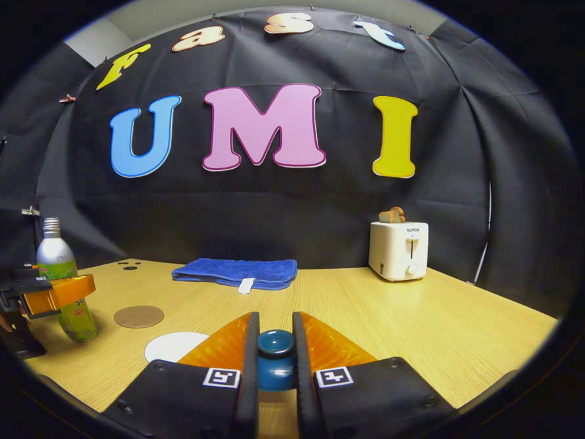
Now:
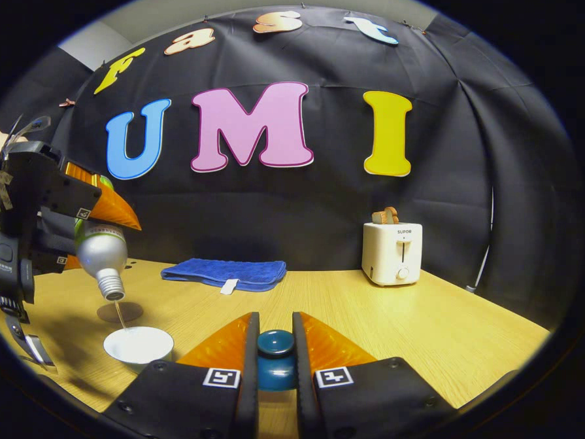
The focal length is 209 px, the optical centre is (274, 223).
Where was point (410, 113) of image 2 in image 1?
[416, 118]
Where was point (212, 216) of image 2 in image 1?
[222, 215]
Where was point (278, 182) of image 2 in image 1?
[289, 182]
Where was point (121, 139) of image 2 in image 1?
[127, 136]
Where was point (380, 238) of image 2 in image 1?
[391, 236]
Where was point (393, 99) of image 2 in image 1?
[400, 104]
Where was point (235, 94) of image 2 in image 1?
[249, 93]
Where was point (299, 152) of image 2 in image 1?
[312, 153]
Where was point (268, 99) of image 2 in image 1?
[282, 99]
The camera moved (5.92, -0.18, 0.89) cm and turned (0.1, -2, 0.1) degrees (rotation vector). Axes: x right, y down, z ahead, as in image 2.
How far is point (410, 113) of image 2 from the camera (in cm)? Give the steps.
Same point in image 1: (416, 118)
Lens distortion: too large to triangulate
Estimated depth: about 48.6 cm
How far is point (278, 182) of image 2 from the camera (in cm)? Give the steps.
Same point in image 1: (289, 182)
Lens distortion: too large to triangulate
Estimated depth: about 61.3 cm
